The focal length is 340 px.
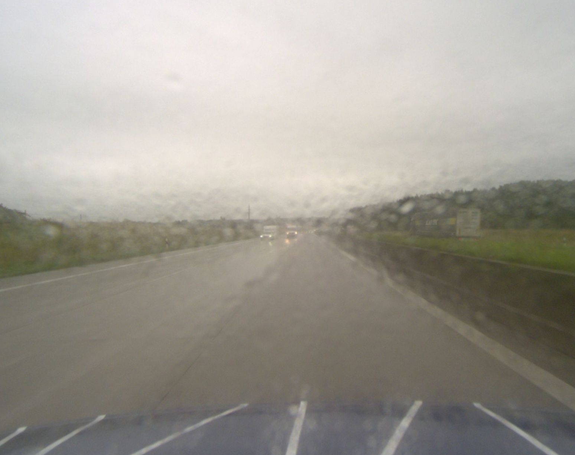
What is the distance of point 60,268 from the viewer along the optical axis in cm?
1652

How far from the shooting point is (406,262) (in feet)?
33.0

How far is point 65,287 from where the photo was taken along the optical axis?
11204 mm

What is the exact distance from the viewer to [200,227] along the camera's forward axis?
2287 inches

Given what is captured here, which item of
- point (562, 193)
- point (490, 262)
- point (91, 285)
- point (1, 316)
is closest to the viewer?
point (490, 262)

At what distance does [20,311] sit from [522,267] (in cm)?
1027

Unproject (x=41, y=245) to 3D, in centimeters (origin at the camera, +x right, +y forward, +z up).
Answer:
(-1512, 2168, -117)

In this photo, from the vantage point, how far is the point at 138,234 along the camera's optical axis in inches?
1385

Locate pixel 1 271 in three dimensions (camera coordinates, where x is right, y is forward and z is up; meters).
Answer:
(-11.49, 14.22, -1.78)

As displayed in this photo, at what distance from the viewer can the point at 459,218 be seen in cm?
3371

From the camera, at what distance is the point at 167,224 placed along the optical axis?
48862 mm

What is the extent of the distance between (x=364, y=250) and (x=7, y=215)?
2285 cm

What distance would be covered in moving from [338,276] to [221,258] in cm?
1051

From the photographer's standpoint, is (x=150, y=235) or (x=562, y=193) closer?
(x=150, y=235)

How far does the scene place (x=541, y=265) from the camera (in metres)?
5.54

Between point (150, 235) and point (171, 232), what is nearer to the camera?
point (150, 235)

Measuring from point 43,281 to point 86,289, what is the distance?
3.49 m

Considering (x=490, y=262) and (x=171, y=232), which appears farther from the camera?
(x=171, y=232)

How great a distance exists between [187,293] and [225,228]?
6579 cm

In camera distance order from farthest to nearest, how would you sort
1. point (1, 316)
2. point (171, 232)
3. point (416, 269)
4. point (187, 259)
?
point (171, 232), point (187, 259), point (416, 269), point (1, 316)

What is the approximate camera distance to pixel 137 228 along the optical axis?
36.5 m

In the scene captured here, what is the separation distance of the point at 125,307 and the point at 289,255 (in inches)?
534

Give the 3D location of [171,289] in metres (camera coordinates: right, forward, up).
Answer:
(-3.36, 10.05, -1.82)
